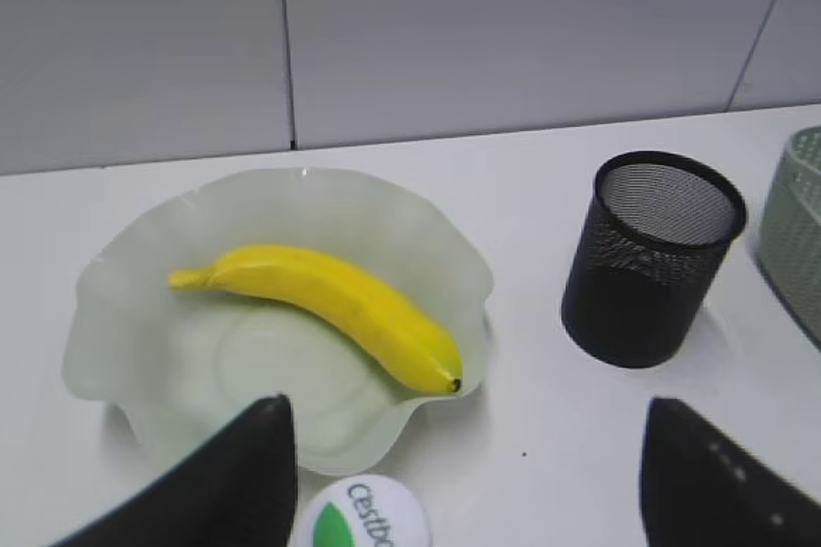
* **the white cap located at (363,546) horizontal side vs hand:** Left.
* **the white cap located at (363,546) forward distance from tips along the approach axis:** 0.7 inches.
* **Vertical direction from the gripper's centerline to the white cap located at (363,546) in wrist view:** Down.
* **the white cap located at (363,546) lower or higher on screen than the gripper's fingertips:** Lower.
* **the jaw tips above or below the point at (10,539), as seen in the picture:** Above.
